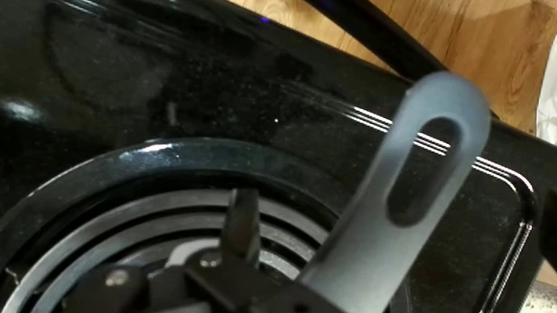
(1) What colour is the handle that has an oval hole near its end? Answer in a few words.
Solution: grey
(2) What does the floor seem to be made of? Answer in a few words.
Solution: wood
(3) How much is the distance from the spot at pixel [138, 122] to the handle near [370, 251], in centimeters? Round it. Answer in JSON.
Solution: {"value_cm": 13}
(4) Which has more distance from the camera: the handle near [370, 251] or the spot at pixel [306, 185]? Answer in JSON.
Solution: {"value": "spot at pixel [306, 185]"}
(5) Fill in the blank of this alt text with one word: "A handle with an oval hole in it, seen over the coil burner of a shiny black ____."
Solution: stove
